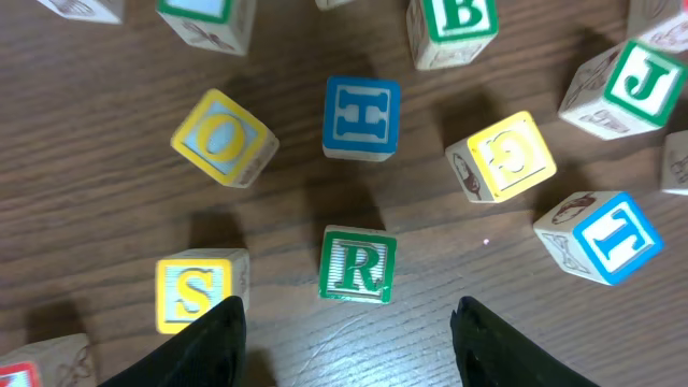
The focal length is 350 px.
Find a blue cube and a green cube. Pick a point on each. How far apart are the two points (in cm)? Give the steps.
Blue cube: pixel (363, 100), depth: about 14.3 cm
Green cube: pixel (359, 248), depth: about 14.2 cm
Difference in the image plane: about 6.1 cm
Depth difference = 14.3 - 14.2 = 0.1 cm
Total distance = sqrt(difference in the image plane^2 + depth difference^2) = sqrt(6.1^2 + 0.1^2) = 6.1 cm
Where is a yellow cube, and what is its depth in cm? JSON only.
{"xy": [201, 275], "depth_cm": 14.0}
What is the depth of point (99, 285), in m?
0.167
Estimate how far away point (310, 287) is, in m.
0.171
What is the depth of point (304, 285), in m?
0.171
